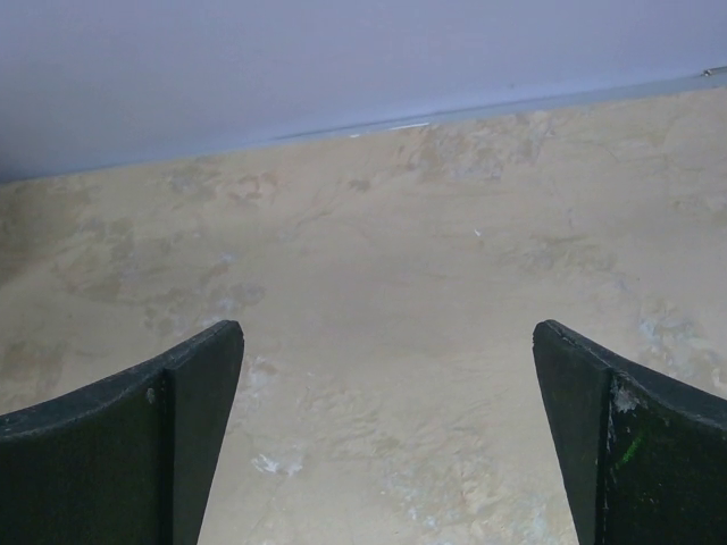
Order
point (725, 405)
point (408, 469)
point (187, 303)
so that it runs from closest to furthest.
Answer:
point (725, 405) → point (408, 469) → point (187, 303)

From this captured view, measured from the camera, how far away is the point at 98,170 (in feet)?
1.999

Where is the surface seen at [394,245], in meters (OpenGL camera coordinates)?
(0.032, 0.026, -0.486)

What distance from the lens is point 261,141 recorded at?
1.896 feet

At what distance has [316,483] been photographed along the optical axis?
1.333ft

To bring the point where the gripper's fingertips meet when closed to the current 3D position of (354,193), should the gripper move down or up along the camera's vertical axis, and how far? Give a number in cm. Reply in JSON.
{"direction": "up", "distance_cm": 10.1}

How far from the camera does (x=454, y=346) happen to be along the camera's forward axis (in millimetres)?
431

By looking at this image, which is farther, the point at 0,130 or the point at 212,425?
the point at 0,130

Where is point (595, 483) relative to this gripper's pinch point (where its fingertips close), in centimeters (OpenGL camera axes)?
(4.3, -2.8, 4.8)

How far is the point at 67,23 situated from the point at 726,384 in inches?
25.66

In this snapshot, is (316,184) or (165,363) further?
(316,184)

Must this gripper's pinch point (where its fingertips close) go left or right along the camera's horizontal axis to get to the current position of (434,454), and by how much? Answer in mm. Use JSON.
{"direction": "right", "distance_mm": 51}

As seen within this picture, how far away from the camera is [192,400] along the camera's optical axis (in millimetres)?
114

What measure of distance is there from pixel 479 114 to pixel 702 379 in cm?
33.9

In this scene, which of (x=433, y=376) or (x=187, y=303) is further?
(x=187, y=303)

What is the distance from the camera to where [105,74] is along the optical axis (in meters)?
0.510

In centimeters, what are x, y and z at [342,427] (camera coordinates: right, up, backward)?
(-1.8, -13.3, -42.2)

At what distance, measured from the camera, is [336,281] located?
482 mm

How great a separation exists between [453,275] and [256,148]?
0.916ft

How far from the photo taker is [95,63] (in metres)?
0.498

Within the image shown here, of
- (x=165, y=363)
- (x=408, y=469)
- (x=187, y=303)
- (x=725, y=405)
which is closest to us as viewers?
(x=725, y=405)

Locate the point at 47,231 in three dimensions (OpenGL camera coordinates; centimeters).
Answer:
(-36.5, 4.8, -58.3)

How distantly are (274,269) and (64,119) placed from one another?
0.301 m

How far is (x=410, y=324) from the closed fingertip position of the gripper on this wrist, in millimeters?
303

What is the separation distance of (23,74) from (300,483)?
48.3 centimetres

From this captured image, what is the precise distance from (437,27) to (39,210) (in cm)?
50.2

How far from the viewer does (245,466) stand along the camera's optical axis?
424mm
